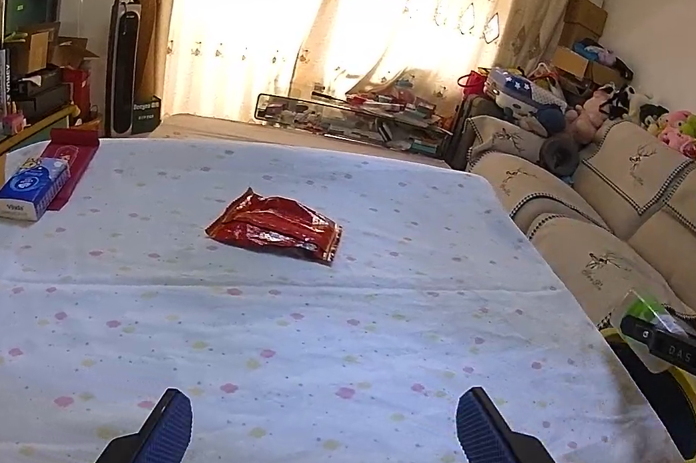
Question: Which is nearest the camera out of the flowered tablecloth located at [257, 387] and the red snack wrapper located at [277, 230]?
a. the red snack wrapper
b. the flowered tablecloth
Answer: b.

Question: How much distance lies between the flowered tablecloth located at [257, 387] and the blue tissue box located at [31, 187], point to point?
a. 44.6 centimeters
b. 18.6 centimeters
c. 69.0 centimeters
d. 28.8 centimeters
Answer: d.

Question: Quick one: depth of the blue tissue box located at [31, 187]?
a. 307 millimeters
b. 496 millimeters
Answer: a.

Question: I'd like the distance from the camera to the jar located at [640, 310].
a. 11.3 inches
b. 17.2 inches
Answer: a.

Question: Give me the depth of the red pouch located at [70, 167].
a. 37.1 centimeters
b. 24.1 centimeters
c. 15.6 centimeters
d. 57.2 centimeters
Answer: a.

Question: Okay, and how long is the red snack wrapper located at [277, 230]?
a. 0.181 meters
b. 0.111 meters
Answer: b.

